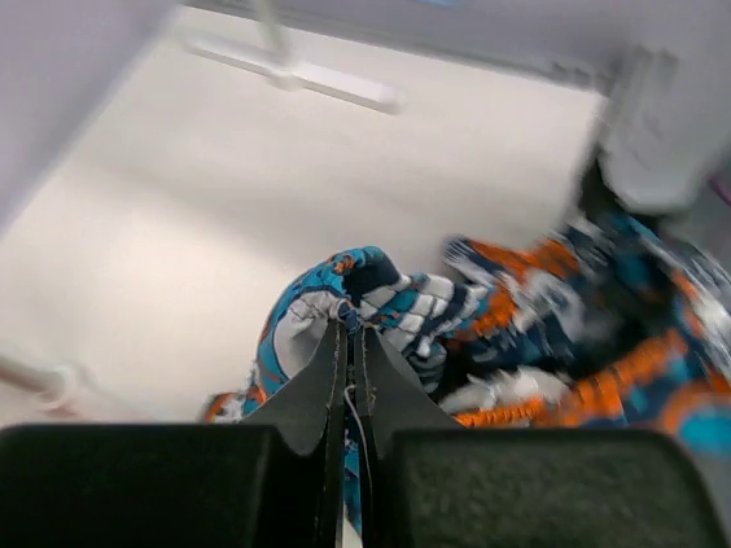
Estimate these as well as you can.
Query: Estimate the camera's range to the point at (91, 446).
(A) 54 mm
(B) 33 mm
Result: B
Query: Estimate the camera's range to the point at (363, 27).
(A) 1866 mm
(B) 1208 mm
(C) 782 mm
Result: C
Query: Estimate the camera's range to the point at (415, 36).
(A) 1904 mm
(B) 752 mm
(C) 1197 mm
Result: B
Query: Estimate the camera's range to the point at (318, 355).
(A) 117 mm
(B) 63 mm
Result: A
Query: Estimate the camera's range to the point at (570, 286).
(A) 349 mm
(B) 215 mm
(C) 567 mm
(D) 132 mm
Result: A
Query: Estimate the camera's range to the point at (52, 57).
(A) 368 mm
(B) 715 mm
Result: B
